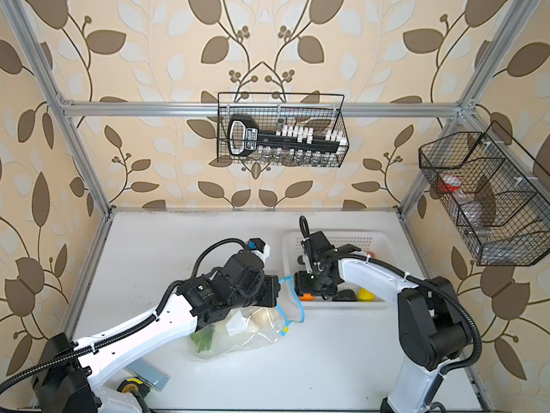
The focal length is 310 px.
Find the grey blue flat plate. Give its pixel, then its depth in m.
(151, 376), 0.797 m
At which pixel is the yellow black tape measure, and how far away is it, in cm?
(130, 384), 79.7 cm
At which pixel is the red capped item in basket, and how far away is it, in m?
(452, 183), 0.820 m
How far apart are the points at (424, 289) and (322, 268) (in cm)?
21.3
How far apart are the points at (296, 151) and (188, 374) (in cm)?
68.4
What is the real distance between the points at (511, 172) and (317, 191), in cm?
57.0
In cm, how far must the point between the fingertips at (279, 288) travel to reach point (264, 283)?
10.5
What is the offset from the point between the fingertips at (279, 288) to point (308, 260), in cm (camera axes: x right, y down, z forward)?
8.2, -6.4, 4.9
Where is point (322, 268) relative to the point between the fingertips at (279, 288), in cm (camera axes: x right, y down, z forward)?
9.1, -5.3, -4.8
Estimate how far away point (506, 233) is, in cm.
75.6
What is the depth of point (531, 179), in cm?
71.7
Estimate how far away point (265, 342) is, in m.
0.773
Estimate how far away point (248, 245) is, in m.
0.671
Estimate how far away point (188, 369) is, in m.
0.851
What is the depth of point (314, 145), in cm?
82.9
